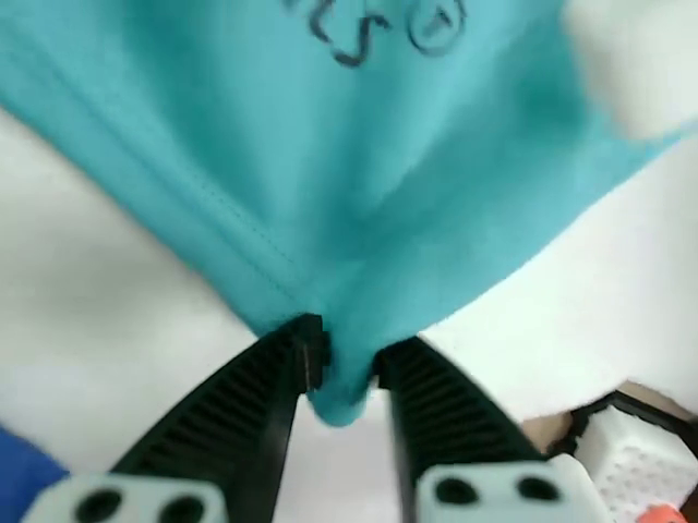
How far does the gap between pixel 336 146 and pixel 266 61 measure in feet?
0.088

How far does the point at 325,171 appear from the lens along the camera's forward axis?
0.133 meters

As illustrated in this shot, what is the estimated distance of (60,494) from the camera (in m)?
0.071

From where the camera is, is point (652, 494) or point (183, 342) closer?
point (183, 342)

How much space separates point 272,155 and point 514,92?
0.066 metres

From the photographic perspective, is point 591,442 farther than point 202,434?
Yes

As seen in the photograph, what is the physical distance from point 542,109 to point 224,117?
8.4cm

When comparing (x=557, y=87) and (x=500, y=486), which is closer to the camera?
(x=500, y=486)

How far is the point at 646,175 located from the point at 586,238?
0.025 metres

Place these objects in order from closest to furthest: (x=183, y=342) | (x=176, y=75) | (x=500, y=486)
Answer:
(x=500, y=486)
(x=176, y=75)
(x=183, y=342)

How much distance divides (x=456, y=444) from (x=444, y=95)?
0.282ft

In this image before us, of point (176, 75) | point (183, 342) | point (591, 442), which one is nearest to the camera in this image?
point (176, 75)

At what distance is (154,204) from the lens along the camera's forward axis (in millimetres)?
129

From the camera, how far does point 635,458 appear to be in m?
0.198

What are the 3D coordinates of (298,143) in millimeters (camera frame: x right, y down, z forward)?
(-13, -31, 128)

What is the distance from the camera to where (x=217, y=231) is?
0.439 ft

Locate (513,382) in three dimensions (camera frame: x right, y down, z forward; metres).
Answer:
(0.063, 0.047, 0.190)

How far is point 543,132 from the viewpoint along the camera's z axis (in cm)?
13.4

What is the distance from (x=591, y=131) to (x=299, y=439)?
14.8 centimetres

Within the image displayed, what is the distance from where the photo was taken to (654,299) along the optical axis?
17.6 centimetres

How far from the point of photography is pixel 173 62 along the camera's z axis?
116 mm

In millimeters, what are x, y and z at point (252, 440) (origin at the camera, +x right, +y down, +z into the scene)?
(-17, 32, 89)

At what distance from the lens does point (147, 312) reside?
0.502 ft
